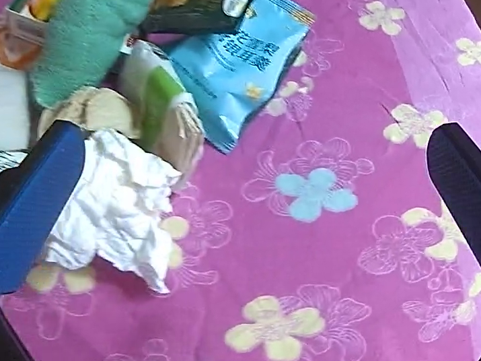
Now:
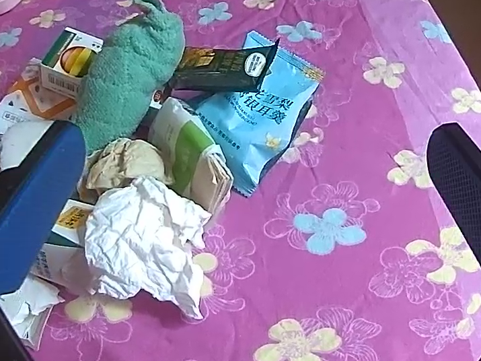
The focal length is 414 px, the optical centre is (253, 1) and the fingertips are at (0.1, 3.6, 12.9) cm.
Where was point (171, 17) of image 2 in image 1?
out of view
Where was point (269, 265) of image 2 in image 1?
[246, 232]
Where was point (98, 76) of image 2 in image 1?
[61, 18]
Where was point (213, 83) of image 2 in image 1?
[189, 25]
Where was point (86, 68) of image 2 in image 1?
[52, 11]
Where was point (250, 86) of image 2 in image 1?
[230, 28]
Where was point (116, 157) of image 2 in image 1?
[78, 107]
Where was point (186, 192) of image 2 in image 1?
[154, 148]
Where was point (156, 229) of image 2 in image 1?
[114, 189]
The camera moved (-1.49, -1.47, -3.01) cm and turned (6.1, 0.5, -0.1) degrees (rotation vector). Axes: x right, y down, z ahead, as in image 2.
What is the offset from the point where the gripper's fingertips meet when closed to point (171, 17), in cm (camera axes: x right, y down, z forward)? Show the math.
Match in image 1: out of view, so can't triangulate
Depth by eye: about 27.6 cm
Right of the camera = (x - centre x) * depth / focal length = (171 - 253) * 27.6 / 414 = -5.5 cm
Down from the camera = (y - centre y) * depth / focal length = (17 - 1) * 27.6 / 414 = 1.1 cm
Offset = (right, down, depth) - fingertips = (-5.5, 1.1, 27.6) - (0.1, 3.6, 12.9) = (-5.6, -2.5, 14.7) cm
If I closed now, would that point be between the fingertips? no
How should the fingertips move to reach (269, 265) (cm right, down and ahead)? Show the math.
Match in image 1: (246, 232)
Lens distortion: too large to triangulate
Depth by eye: about 21.3 cm
Right of the camera: about 1.0 cm
Down from the camera: about 15.8 cm
Offset = (right, down, depth) - fingertips = (1.0, 15.8, 21.3) - (0.1, 3.6, 12.9) = (0.9, 12.2, 8.4) cm
If I closed now, would that point be between the fingertips? no
